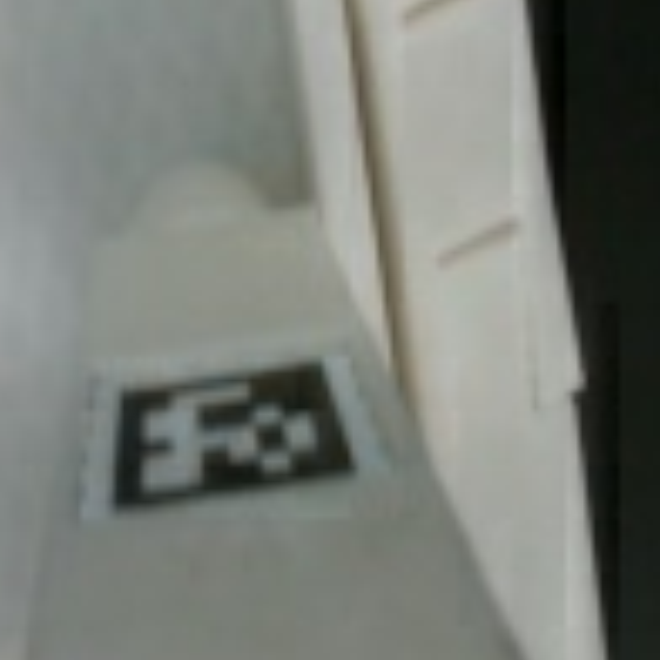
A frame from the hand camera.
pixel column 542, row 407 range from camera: 15.4 centimetres
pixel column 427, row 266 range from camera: 14.9 centimetres
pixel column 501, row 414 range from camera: 15.3 centimetres
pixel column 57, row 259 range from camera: 16.7 centimetres
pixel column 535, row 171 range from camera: 14.9 centimetres
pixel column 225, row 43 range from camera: 16.6 centimetres
